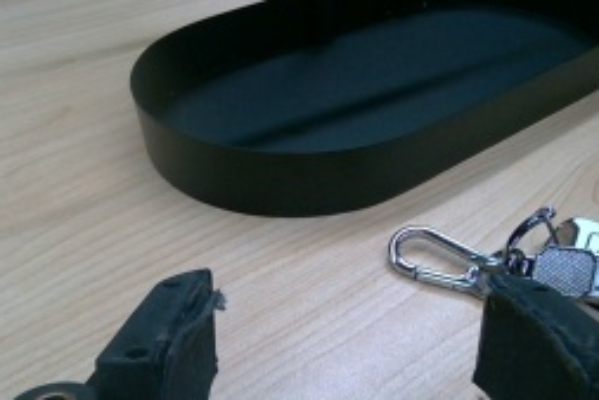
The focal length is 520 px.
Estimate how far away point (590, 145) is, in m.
0.24
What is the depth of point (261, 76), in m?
0.29
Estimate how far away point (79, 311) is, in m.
0.18
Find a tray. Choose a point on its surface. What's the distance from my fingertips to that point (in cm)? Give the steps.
Where the fingertips would meet: at (342, 313), depth ≈ 11.4 cm
Tray: at (318, 98), depth ≈ 27.5 cm
Forward = object depth - fingertip depth = 27.5 - 11.4 = 16.1 cm
Right of the fingertips ≈ 0.1 cm
Down from the fingertips ≈ -10.5 cm
Straight-line distance = sqrt(forward^2 + right^2 + down^2) = sqrt(16.1^2 + 0.1^2 + (-10.5)^2) = 19.2 cm
